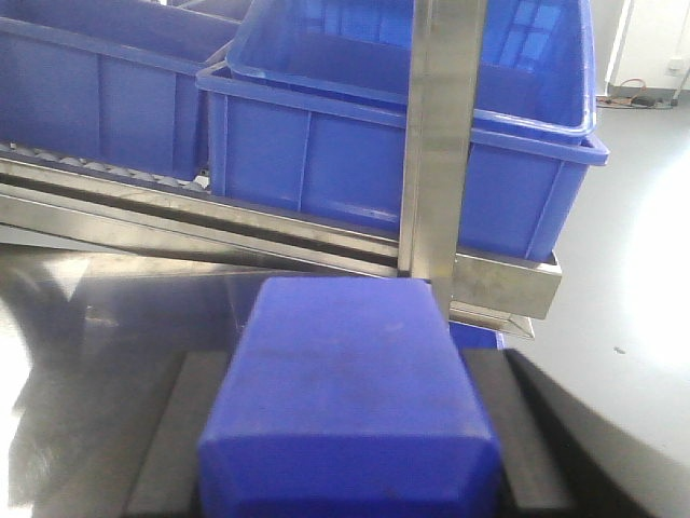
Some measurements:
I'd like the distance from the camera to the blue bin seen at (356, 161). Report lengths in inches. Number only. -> 25.3
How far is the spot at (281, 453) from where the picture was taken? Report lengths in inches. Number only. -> 2.9
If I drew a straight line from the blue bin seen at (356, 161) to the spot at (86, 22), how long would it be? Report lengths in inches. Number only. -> 21.1
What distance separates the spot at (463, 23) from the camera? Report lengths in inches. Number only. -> 19.1
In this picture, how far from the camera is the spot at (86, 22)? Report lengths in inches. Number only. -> 33.7
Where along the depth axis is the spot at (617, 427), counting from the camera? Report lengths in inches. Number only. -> 3.3
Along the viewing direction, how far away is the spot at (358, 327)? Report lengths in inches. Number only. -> 4.0
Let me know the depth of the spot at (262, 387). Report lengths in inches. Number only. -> 3.3
